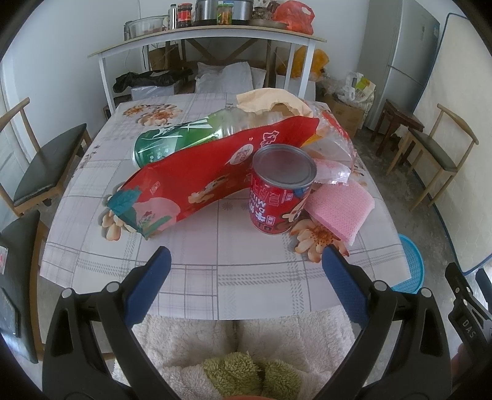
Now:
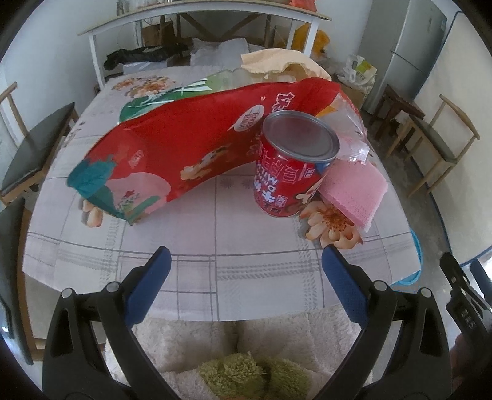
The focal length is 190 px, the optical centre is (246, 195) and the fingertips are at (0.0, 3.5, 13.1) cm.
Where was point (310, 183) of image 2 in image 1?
[291, 205]
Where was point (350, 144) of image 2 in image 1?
[330, 169]
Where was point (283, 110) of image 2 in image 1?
[270, 144]
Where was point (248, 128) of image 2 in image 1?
[241, 161]
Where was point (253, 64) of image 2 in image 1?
[247, 103]
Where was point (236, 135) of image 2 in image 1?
[232, 167]
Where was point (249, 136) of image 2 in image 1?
[244, 166]
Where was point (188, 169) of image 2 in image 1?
[195, 195]
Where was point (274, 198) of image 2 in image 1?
[265, 218]
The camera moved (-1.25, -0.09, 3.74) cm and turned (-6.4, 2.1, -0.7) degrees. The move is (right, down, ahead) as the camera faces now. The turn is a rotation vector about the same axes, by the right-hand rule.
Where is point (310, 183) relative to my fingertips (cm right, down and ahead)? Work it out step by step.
Same point in image 1: (291, 205)
Lens distortion: too large to triangulate
Depth by eye ≈ 14.2 cm
Right of the camera = (x - centre x) * depth / focal length = (310 - 246) * 14.2 / 190 = 4.8 cm
Down from the camera = (y - centre y) * depth / focal length = (183 - 195) * 14.2 / 190 = -0.9 cm
Offset = (right, down, depth) - fingertips = (4.8, -0.9, 14.2) - (0.0, 3.5, 13.1) = (4.8, -4.4, 1.1) cm
Between the fingers? no
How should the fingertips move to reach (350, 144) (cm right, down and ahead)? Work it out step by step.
Same point in image 1: (330, 169)
Lens distortion: too large to triangulate
Depth by eye ≈ 16.1 cm
Right of the camera ≈ 10.1 cm
Down from the camera ≈ -5.0 cm
Offset = (right, down, depth) - fingertips = (10.1, -5.0, 16.1) - (0.0, 3.5, 13.1) = (10.1, -8.5, 3.0) cm
Between the fingers? no
